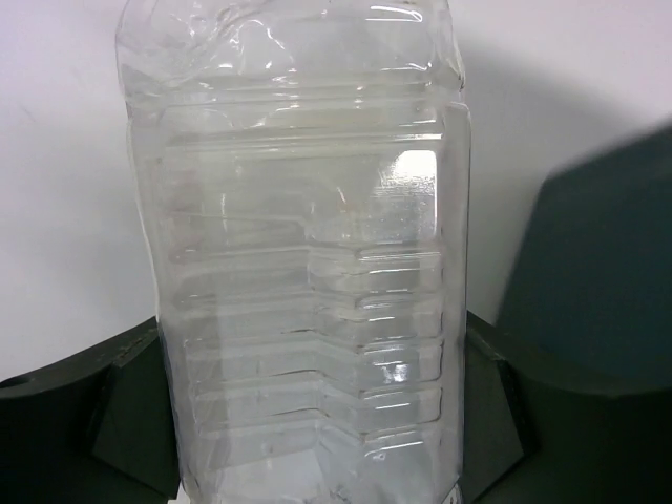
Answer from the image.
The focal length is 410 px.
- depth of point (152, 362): 3.3 in
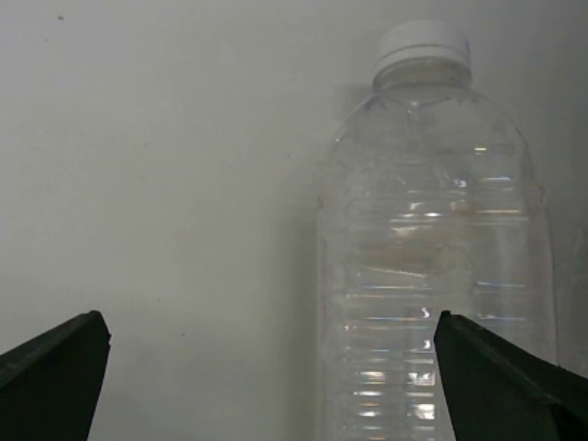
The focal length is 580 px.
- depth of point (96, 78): 12.1 in
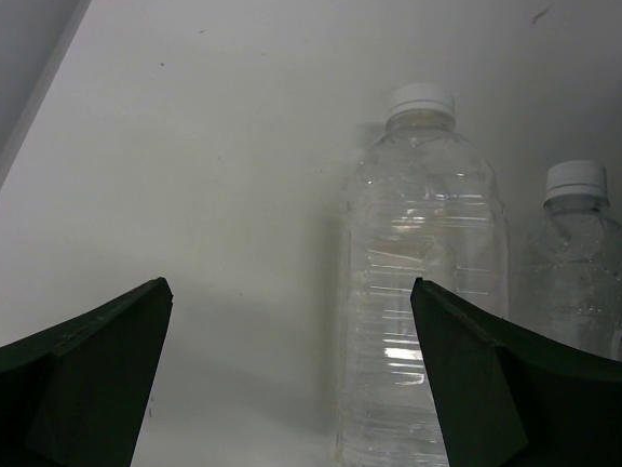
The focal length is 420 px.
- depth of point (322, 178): 11.4 in
